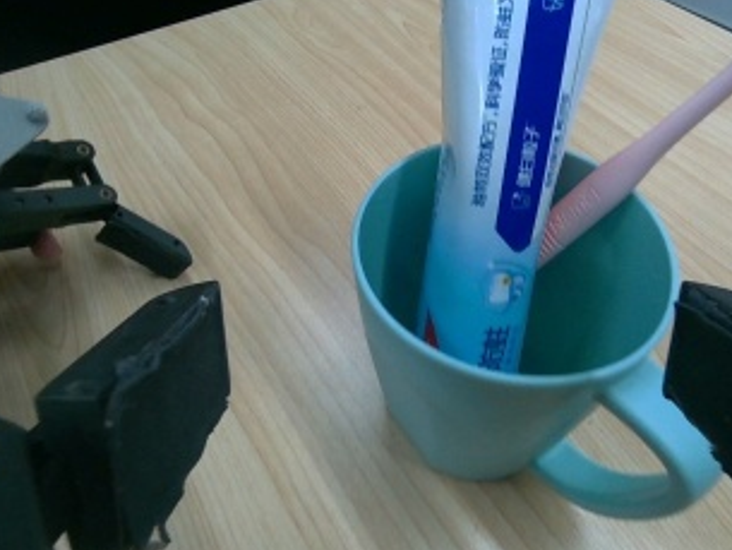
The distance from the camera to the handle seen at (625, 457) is 198 mm.
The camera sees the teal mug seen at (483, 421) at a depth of 140 mm.
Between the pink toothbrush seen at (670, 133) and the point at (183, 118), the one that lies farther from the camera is the point at (183, 118).
